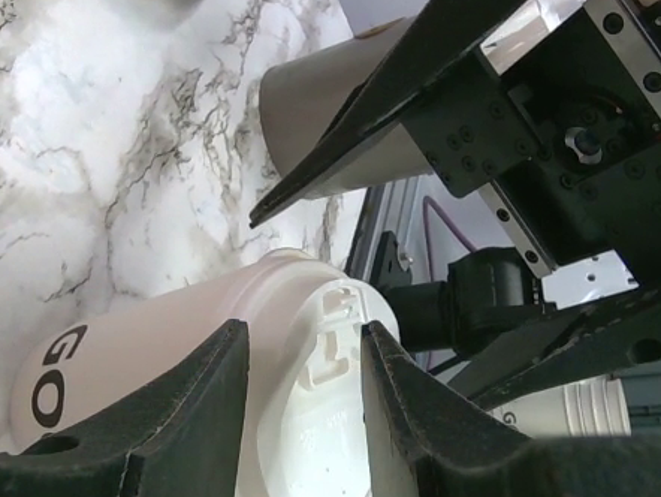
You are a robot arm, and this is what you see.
[request] the depth at point (x=645, y=400)? Measure in cm. No need to be exact. Tell me briefly.
[reply] Estimated at 241 centimetres.
[request] Pick the nearer of point (x=479, y=300) and point (x=572, y=69). Answer in a sentence.
[reply] Pretty sure it's point (x=572, y=69).
[request] Please report the distance between the lens and point (x=615, y=107). Measure in cm. No need to be exact. Tell me briefly.
[reply] Close to 19 centimetres.
